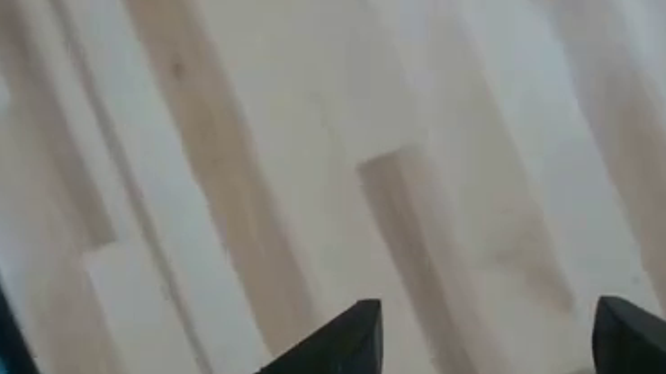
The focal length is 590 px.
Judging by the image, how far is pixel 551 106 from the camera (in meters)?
0.31

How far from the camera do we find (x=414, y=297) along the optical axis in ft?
1.09

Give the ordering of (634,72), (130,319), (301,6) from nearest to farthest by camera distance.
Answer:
1. (634,72)
2. (301,6)
3. (130,319)

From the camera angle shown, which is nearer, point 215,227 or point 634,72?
point 634,72

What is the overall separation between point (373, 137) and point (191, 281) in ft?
0.45

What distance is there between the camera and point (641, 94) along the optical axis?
30.1cm

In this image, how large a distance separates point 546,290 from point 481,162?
3.19 inches

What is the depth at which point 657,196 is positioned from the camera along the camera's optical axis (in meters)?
0.30

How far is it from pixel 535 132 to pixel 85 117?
0.26 metres

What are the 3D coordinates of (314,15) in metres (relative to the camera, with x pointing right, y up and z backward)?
(-0.009, 0.097, -0.345)

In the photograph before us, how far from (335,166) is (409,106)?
0.177ft

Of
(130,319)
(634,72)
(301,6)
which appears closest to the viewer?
(634,72)

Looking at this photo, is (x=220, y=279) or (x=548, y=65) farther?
(x=220, y=279)

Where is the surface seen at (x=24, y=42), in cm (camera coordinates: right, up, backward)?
(-17.9, 8.5, -38.7)

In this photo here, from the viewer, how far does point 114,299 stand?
0.38m

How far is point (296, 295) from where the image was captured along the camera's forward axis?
1.141ft

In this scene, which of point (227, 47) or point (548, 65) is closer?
point (548, 65)

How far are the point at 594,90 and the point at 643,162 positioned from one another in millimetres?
48

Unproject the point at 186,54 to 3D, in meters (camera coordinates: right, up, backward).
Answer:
(-0.082, 0.076, -0.363)

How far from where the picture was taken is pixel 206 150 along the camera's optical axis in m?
0.36

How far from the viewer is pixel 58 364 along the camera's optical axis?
384 millimetres

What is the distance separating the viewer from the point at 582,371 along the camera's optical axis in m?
0.31

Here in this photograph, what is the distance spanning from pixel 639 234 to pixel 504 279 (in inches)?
3.13
